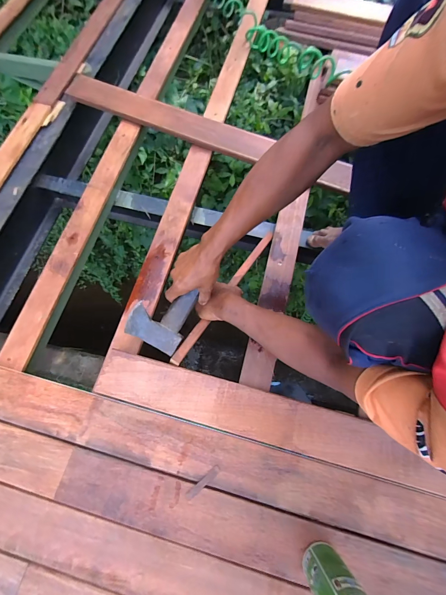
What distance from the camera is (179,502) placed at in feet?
1.594

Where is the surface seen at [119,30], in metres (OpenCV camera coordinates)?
(-0.383, -0.985, 1.014)

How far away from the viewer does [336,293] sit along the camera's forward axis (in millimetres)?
246

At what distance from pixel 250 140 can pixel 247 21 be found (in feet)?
1.659

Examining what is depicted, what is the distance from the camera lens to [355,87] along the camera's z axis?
29.9cm

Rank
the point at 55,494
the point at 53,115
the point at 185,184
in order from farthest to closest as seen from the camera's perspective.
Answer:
the point at 53,115 > the point at 185,184 > the point at 55,494

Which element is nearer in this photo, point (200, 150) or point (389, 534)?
point (389, 534)

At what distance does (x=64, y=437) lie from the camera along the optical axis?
52.6 centimetres

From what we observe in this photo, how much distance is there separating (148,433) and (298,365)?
313 mm

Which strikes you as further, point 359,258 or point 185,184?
point 185,184

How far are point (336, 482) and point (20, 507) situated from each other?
564mm

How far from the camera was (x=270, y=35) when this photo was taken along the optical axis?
0.857m

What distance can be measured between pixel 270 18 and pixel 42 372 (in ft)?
9.484

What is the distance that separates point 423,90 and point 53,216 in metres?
0.996

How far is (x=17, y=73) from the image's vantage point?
98.1 cm

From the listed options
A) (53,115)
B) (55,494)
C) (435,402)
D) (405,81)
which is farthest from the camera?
(53,115)

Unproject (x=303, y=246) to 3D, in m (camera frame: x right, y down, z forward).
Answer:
(0.224, -0.141, 0.763)

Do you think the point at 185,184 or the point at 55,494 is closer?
the point at 55,494

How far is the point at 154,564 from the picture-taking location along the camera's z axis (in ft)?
1.504

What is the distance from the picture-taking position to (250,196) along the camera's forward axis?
1.368ft

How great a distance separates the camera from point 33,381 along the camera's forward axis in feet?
1.844

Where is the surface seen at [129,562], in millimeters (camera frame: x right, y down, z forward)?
(-156, 443, 460)

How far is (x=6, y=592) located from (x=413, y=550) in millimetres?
679
